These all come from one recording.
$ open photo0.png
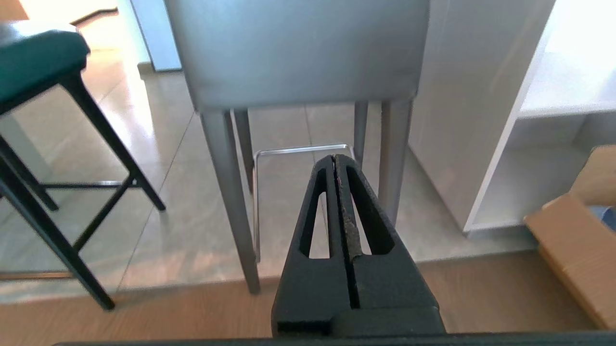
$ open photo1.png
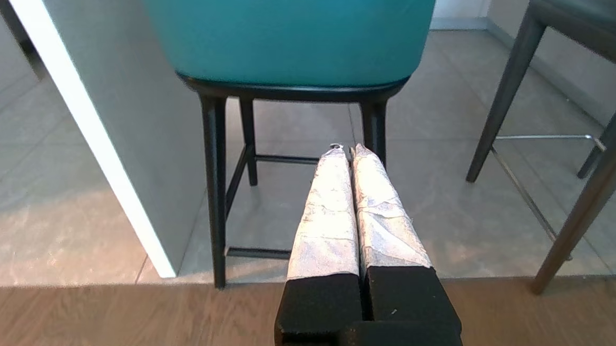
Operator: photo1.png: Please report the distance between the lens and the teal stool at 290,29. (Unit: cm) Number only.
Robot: 39.6
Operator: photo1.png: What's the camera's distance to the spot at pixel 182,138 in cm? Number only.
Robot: 90.1
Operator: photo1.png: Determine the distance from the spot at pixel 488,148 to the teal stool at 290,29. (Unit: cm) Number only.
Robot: 84.2
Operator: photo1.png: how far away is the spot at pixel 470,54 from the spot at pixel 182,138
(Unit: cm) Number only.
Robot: 169.8
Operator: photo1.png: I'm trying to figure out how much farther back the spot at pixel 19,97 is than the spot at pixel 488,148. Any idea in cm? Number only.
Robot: 59.0
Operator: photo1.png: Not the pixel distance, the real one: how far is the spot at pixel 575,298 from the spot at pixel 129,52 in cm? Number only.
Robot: 111.8
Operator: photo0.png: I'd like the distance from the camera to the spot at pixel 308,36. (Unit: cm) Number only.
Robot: 44.6
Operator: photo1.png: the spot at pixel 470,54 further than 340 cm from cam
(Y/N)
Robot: N
